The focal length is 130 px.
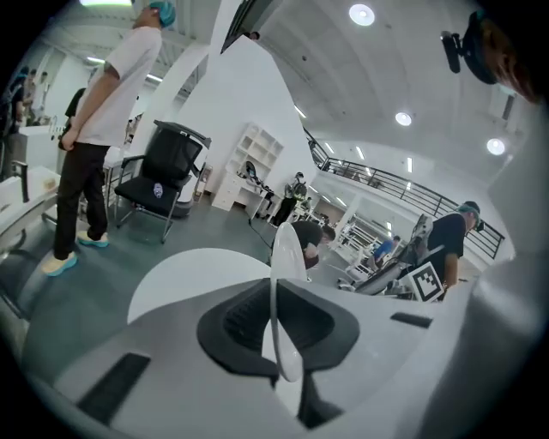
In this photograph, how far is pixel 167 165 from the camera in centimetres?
99.1

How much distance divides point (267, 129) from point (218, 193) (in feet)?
5.769

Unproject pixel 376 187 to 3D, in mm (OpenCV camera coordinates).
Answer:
(3928, -1122, 4120)

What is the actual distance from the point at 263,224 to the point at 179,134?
245.3cm

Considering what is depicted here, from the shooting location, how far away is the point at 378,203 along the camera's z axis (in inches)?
156.87

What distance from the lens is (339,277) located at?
256.4 centimetres

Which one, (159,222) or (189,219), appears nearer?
(159,222)

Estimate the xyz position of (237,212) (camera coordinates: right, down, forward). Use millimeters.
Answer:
(-813, -101, 2853)

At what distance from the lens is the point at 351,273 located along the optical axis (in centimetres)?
202.3

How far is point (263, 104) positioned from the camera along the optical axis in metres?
2.230

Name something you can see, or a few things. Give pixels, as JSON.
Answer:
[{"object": "plate", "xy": [286, 249]}]

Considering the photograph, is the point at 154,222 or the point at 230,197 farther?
the point at 230,197

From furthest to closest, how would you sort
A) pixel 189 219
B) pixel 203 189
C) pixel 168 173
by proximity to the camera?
pixel 203 189
pixel 189 219
pixel 168 173

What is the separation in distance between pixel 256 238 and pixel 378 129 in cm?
629.2

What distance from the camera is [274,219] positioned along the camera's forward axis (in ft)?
11.576

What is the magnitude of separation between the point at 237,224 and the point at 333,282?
2.151m

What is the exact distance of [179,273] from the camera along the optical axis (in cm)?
27.2

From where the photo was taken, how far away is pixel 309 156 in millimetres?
3506
